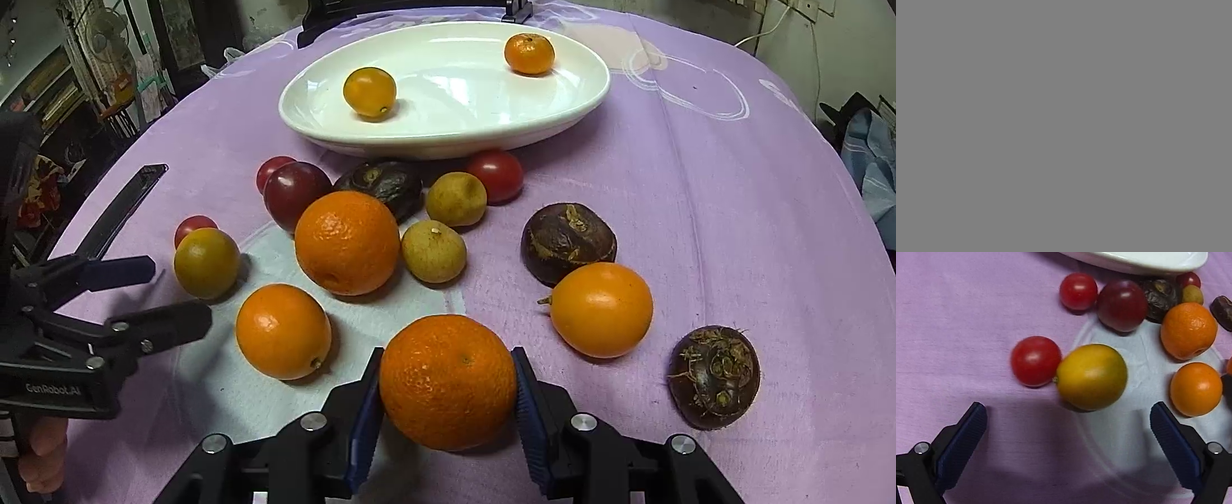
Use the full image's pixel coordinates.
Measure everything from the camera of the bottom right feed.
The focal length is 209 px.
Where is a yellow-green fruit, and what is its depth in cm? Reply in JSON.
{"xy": [1091, 376], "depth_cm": 10.4}
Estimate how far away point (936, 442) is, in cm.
6.9
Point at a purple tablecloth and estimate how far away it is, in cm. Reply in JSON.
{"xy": [936, 277], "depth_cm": 16.3}
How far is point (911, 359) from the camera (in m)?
0.12
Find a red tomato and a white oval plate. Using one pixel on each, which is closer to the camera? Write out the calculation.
Red tomato: pixel (1036, 361), depth ≈ 11.2 cm
White oval plate: pixel (1179, 254), depth ≈ 22.2 cm
Comparison: 11.2 < 22.2
Answer: red tomato
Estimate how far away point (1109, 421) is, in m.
0.12
